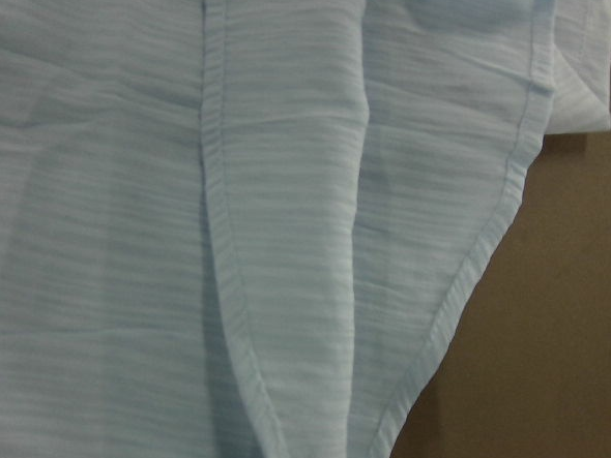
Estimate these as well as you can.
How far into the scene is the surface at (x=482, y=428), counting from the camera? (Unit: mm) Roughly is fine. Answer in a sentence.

The estimated depth of the surface at (x=482, y=428) from the camera is 173 mm.

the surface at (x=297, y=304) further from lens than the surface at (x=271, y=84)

no

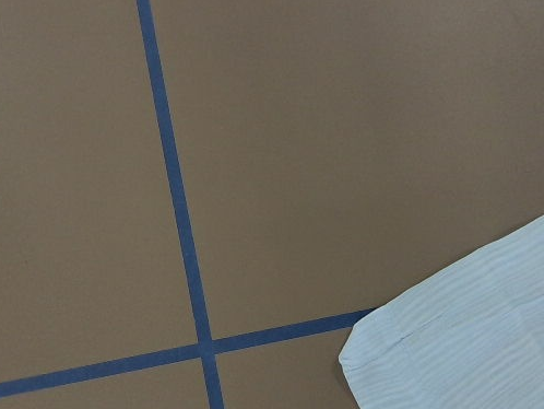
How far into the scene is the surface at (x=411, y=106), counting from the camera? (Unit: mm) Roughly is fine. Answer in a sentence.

The estimated depth of the surface at (x=411, y=106) from the camera is 384 mm.

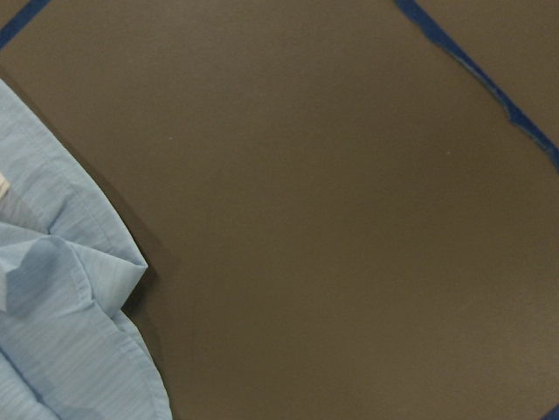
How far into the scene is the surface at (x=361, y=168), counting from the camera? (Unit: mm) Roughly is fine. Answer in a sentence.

The estimated depth of the surface at (x=361, y=168) from the camera is 243 mm.

